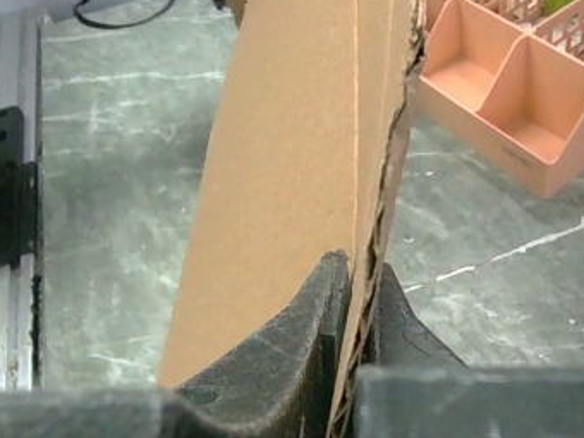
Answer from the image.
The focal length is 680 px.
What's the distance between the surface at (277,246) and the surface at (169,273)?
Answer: That's roughly 15.3 in.
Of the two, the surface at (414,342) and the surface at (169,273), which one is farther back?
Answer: The surface at (169,273).
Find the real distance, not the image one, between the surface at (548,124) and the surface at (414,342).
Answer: Somewhere around 20.1 in.
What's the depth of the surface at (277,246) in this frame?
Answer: Somewhere near 6.7 in.
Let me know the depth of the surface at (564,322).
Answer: I'd say 17.7 in.
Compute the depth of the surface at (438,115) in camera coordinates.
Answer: Approximately 22.9 in.
